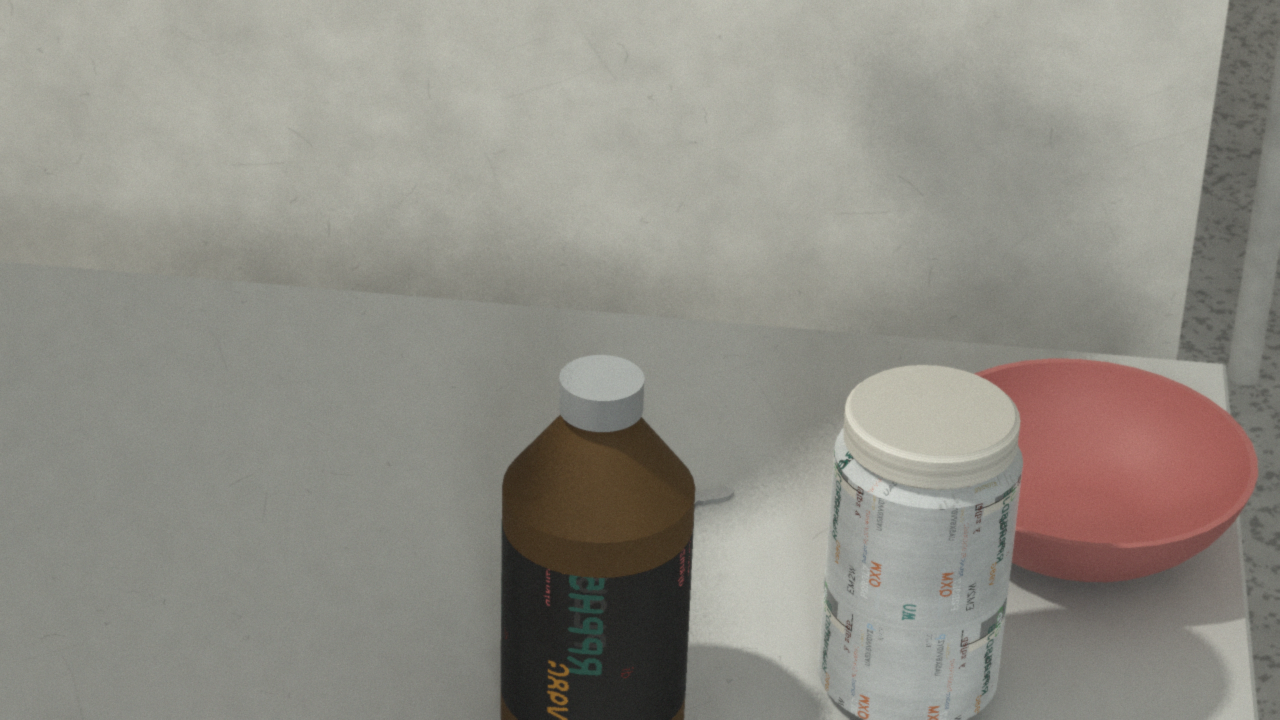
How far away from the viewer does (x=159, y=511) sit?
1274mm

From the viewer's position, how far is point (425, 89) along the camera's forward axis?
5.579 feet

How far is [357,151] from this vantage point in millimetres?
1726

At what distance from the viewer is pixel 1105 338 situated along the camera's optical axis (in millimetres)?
1737

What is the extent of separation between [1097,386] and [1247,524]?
130.0 cm

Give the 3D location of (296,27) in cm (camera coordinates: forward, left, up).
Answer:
(168.9, 18.8, 18.2)

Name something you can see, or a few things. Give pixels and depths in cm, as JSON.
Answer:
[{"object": "jar", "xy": [920, 545], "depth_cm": 111.5}, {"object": "bowl", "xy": [1120, 469], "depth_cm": 130.8}]

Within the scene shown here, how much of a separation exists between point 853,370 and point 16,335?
1.232ft

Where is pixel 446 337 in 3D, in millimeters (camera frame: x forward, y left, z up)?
(1395, 87, 10)

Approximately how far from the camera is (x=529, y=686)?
1.130 metres

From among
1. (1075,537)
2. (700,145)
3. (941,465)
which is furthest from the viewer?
(700,145)

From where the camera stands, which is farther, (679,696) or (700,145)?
(700,145)

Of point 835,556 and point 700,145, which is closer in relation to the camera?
point 835,556

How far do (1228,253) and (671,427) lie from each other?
5.604 ft

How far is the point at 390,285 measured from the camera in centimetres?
177.1

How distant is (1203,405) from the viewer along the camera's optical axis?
1292mm

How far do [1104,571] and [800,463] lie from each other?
0.159 m

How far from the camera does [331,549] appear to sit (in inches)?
49.43
